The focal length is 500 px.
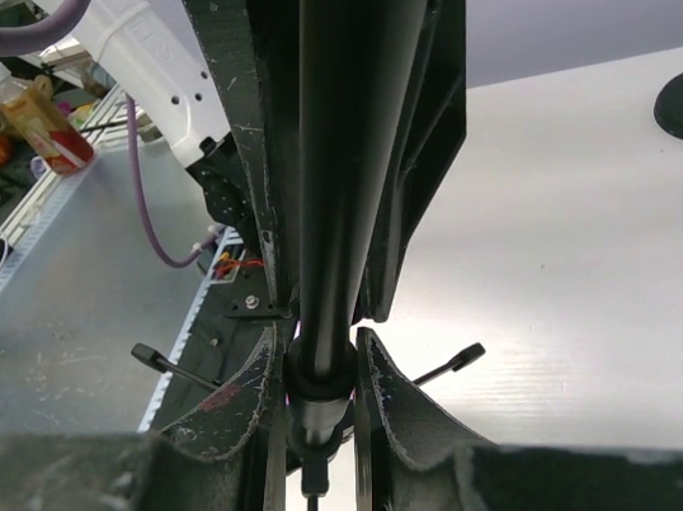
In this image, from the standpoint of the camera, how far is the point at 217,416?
8.2 centimetres

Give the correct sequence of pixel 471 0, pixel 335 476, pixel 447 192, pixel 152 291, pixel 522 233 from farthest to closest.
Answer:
pixel 471 0
pixel 152 291
pixel 447 192
pixel 522 233
pixel 335 476

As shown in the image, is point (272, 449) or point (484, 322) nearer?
point (272, 449)

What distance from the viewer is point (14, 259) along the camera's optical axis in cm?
71.3

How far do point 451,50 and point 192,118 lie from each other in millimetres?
307

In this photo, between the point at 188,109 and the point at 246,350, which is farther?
the point at 246,350

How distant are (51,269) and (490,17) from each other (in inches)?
25.81

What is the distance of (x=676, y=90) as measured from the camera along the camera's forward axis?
0.48 m

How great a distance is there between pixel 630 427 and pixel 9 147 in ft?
12.02

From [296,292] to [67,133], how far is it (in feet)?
2.67

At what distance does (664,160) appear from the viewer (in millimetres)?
449

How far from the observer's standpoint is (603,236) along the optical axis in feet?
1.37

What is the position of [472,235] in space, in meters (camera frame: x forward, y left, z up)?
(0.466, -0.123, 0.019)

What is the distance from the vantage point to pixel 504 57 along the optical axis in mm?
653

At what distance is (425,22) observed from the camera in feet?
0.37

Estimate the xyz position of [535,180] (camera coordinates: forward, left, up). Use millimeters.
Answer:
(486, -189, 73)

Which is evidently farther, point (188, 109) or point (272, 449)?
point (188, 109)

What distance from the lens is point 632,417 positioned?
318 millimetres

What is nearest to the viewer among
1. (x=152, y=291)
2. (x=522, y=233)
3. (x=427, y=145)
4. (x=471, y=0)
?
(x=427, y=145)

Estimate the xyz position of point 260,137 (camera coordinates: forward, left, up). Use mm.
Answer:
(129, 21, 30)

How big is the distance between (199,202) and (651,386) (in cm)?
53.3

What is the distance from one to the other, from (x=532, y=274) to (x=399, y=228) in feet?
1.02

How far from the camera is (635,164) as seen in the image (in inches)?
18.04
